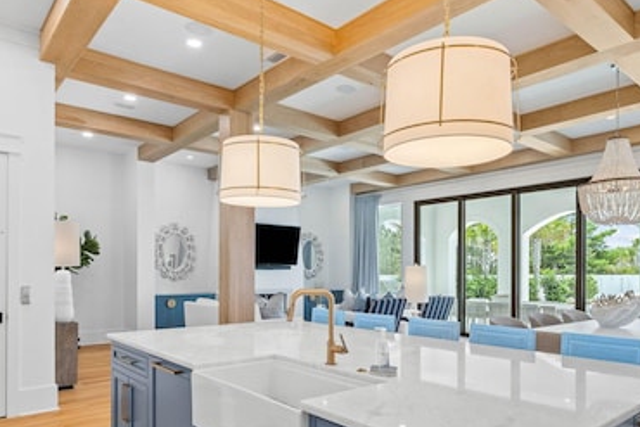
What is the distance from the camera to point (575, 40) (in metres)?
4.06

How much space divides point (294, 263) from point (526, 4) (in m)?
6.96

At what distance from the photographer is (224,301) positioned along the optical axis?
4.89 m

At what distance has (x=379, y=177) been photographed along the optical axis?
954 cm

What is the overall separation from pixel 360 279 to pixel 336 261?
0.81 metres

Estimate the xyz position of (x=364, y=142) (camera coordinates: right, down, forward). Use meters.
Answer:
(0.61, -0.93, 6.80)

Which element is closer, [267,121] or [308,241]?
[267,121]

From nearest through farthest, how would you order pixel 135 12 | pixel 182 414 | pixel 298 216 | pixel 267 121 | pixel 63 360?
pixel 182 414, pixel 135 12, pixel 63 360, pixel 267 121, pixel 298 216

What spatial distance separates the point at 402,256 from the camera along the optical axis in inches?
387

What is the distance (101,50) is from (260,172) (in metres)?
2.56

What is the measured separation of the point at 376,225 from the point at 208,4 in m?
7.32

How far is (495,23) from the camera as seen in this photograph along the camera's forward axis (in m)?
3.93

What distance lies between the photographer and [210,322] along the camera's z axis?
653 centimetres

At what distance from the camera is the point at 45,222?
165 inches

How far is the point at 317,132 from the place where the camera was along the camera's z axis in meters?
6.31

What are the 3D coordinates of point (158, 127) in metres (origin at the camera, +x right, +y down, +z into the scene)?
(-2.18, -1.13, 6.79)

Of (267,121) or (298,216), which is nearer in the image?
(267,121)

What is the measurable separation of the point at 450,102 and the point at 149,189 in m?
7.28

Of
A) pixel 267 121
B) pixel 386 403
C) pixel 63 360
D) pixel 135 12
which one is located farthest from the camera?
pixel 267 121

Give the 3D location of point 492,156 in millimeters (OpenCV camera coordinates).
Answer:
(691, -218, 1969)

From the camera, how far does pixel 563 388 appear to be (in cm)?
160

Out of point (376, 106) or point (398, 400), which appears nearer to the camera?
point (398, 400)

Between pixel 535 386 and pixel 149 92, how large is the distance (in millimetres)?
4335
